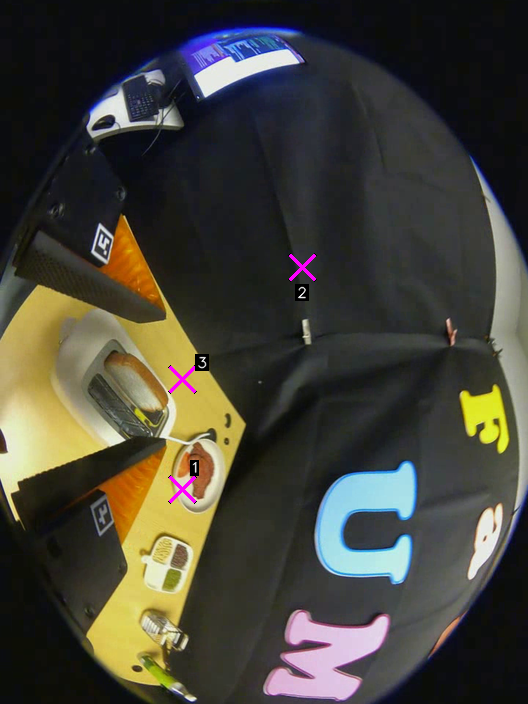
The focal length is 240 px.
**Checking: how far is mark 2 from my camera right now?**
29.6 inches.

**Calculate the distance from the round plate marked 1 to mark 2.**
30.1 inches.

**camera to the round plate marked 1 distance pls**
19.1 inches.

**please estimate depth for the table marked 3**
22.3 inches.

